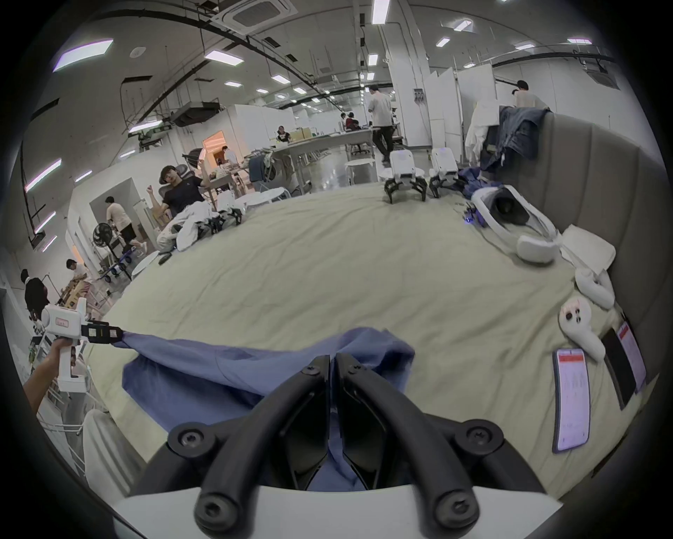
Tell me the distance from the viewpoint to the surface at <237, 123>. (in metres) Answer in JSON.
Answer:
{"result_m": 4.98}
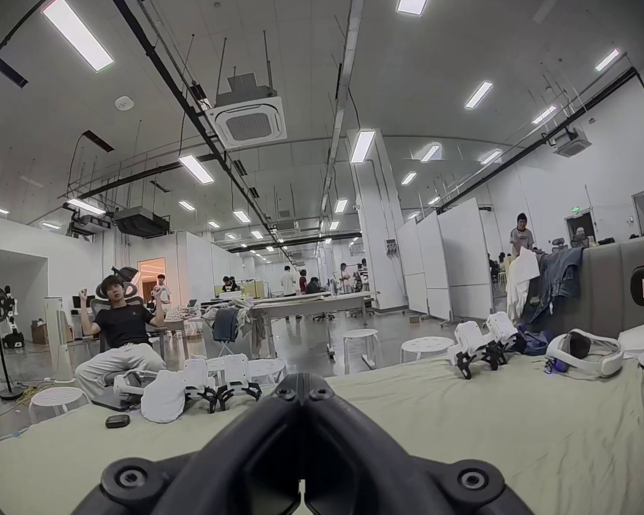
Tell me the distance from the viewpoint to the surface at <359, 99>. (in metres) Answer in JSON.
Answer:
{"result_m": 5.19}
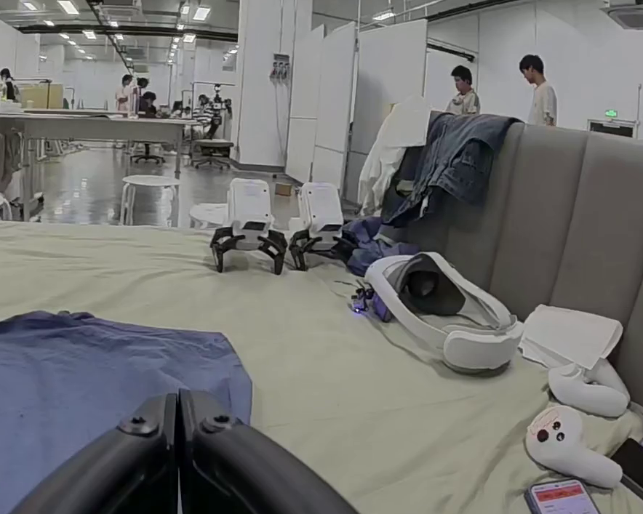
Tell me the distance from the viewpoint to the surface at <138, 443>. (in metres) Answer in JSON.
Answer:
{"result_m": 0.07}
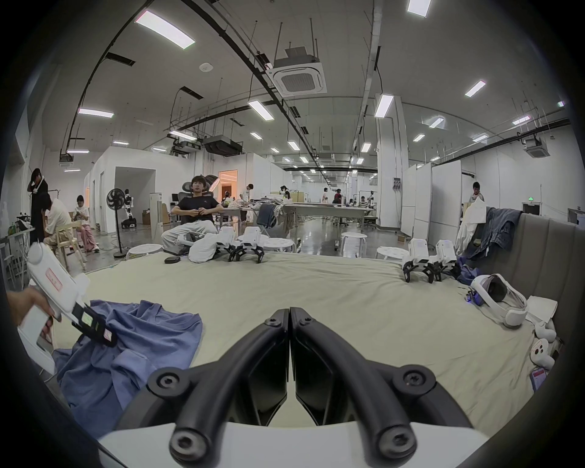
Tell me the distance from the viewpoint to the surface at <168, 148>. (in metres) Answer in JSON.
Answer:
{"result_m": 5.90}
